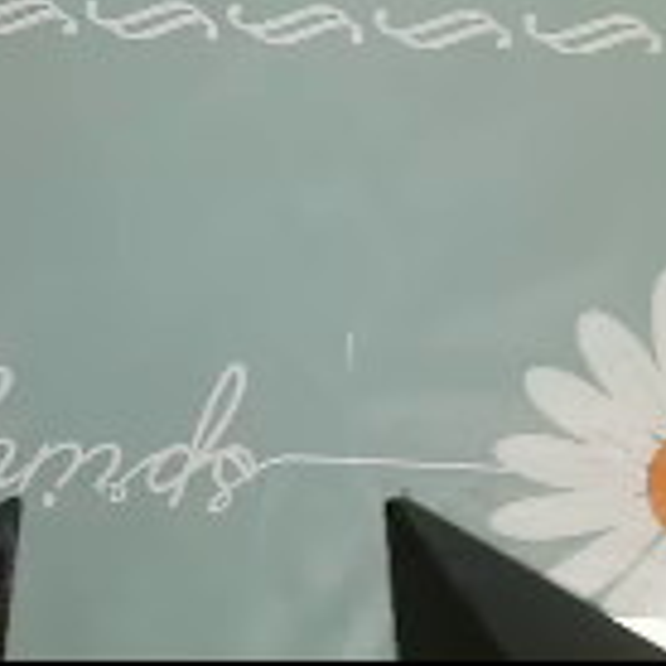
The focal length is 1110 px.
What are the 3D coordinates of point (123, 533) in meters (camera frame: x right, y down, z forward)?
(-0.061, 0.058, 0.317)

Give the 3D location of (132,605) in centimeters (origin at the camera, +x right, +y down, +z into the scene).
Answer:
(-5.9, 8.1, 32.6)

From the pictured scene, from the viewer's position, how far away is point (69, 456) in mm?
309

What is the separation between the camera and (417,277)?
29.4 cm

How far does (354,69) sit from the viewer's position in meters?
0.28

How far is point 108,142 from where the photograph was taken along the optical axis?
0.916 ft

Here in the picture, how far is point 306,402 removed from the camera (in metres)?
0.30

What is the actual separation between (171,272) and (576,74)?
0.11m

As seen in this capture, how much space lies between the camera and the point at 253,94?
277 millimetres

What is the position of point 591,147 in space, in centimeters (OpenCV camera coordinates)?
(6.3, -4.6, 28.5)

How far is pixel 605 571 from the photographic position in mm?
325

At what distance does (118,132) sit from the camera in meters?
0.28

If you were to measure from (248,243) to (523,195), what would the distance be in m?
0.07

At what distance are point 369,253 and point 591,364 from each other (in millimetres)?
66

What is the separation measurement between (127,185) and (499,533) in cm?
14.2

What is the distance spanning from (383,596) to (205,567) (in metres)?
0.05

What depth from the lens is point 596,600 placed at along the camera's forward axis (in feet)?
1.08
